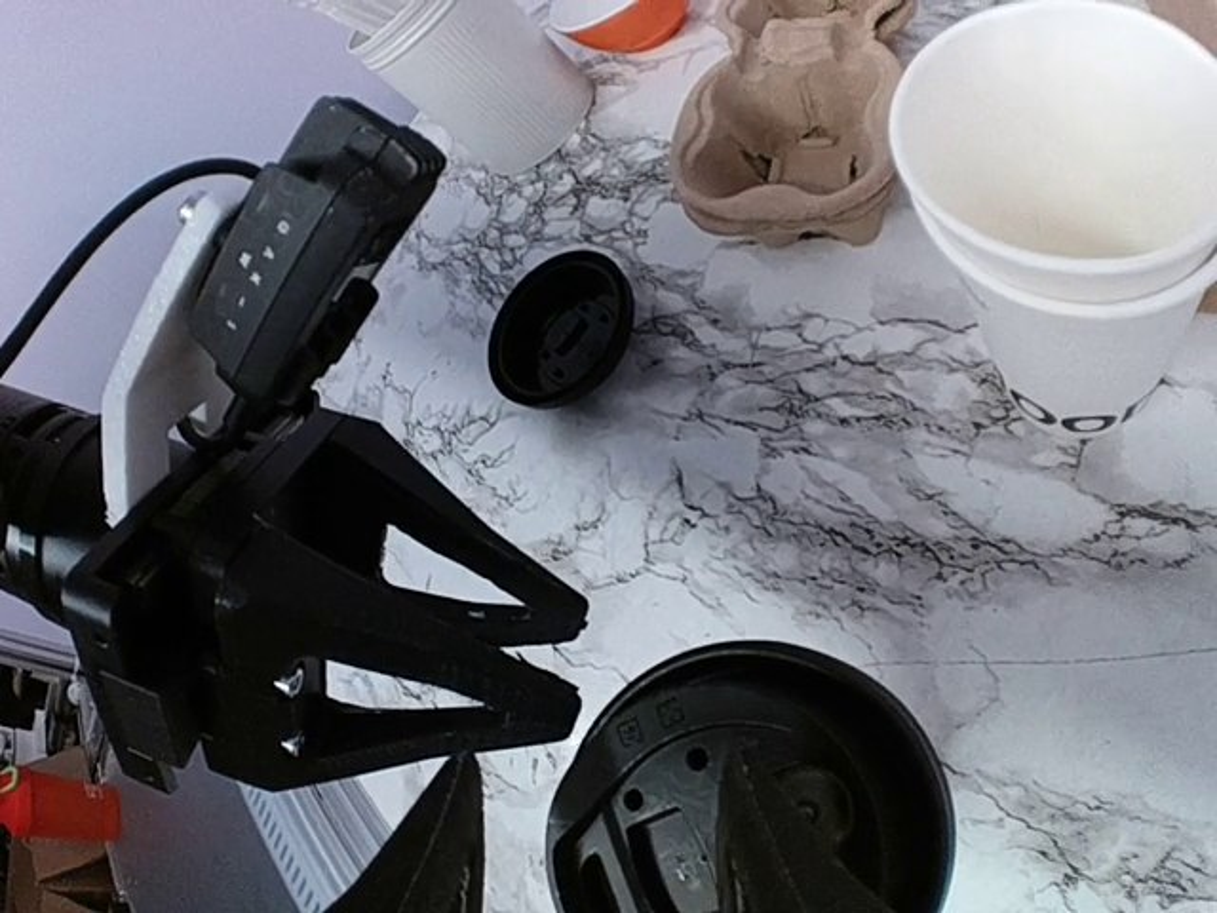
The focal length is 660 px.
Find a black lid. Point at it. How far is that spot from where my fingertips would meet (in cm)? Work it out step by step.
Where the fingertips would meet: at (600, 783), depth ≈ 9.4 cm
Black lid: at (560, 337), depth ≈ 35.2 cm
Ahead = object depth − fingertip depth = 35.2 − 9.4 = 25.8 cm
Right of the fingertips ≈ -1.9 cm
Down from the fingertips ≈ -11.3 cm
Distance = √(ahead² + right² + down²) = √(25.8² + (-1.9)² + (-11.3)²) = 28.2 cm
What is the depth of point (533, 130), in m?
0.422
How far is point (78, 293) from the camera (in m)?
0.518
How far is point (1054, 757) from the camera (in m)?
0.160
